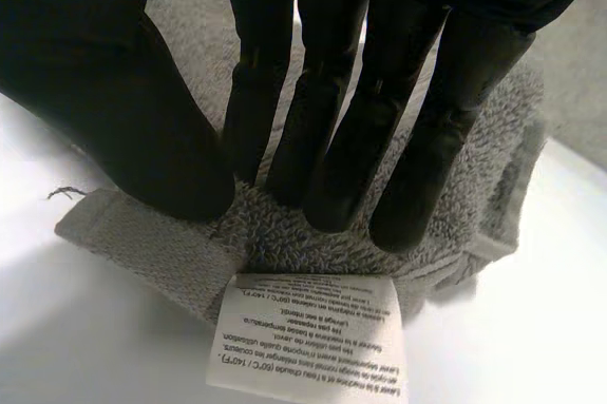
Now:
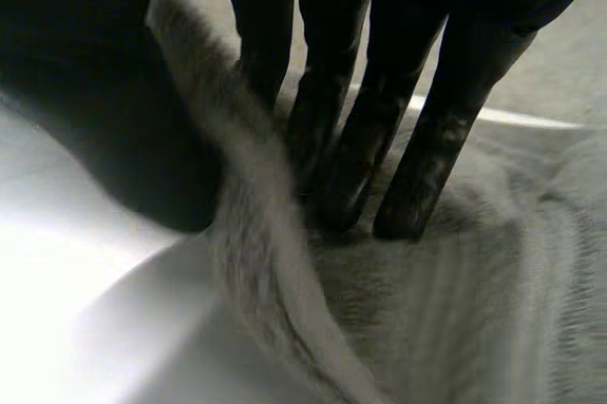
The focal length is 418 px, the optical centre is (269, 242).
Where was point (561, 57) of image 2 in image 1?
[558, 70]
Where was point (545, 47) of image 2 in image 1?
[549, 56]
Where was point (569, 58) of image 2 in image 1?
[564, 73]
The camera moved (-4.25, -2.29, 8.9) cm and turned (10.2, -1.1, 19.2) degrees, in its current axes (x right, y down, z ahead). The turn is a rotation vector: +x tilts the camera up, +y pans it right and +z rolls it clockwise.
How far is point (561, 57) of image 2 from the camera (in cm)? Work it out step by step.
In image 1: (558, 70)
Lens distortion: small
With the camera's turn undone = (558, 70) rotated by (-10.2, 1.1, -19.2) degrees = (492, 70)
Disparity in x = 492 - 561 = -69 px
Pixels from centre = 492 - 269 = 223 px
Depth = (focal length * move right - pixels from centre * move ahead) / disparity = (418 * (-4.25) - 223 * 8.9) / (-69) = (-1776.5 - 1984.7) / (-69) = -3761.2 / (-69) = 54.5 cm
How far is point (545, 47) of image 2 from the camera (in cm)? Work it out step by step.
In image 1: (549, 56)
Lens distortion: small
With the camera's turn undone = (549, 56) rotated by (-10.2, 1.1, -19.2) degrees = (478, 61)
Disparity in x = 478 - 545 = -67 px
Pixels from centre = 478 - 269 = 209 px
Depth = (focal length * move right - pixels from centre * move ahead) / disparity = (418 * (-4.25) - 209 * 8.9) / (-67) = (-1776.5 - 1860.1) / (-67) = -3636.6 / (-67) = 54.3 cm
